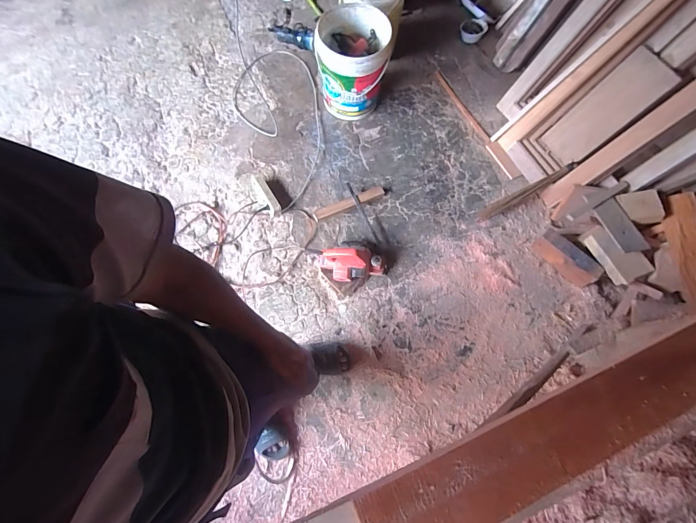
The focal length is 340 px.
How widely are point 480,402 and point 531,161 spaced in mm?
1062

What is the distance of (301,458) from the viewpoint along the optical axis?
3.916 feet

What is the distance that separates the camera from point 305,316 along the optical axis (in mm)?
1360

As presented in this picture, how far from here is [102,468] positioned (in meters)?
0.239

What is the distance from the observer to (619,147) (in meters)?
1.301

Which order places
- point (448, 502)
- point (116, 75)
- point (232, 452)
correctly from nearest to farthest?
1. point (232, 452)
2. point (448, 502)
3. point (116, 75)

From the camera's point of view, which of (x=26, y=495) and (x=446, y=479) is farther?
(x=446, y=479)

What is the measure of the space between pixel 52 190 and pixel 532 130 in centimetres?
173.4

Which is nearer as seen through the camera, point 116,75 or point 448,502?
point 448,502

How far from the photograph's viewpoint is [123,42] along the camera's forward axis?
1753 mm

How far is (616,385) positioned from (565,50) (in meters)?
1.504

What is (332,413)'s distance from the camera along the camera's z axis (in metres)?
1.246

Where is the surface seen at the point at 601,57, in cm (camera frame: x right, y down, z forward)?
(94.7, -76.0, 128.7)

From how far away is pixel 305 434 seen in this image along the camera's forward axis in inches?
48.00

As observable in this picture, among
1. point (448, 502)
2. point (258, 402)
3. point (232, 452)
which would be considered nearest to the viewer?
point (232, 452)

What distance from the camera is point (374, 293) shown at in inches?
54.49

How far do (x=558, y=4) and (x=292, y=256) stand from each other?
5.210ft

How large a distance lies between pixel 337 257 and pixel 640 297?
3.722 ft

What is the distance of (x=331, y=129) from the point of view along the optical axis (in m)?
1.653

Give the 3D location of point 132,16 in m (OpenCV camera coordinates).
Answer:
(-1.157, -1.315, 1.836)

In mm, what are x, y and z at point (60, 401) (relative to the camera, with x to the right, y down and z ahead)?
(-168, 81, 199)

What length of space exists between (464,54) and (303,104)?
92.4cm

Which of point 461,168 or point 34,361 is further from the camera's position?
point 461,168
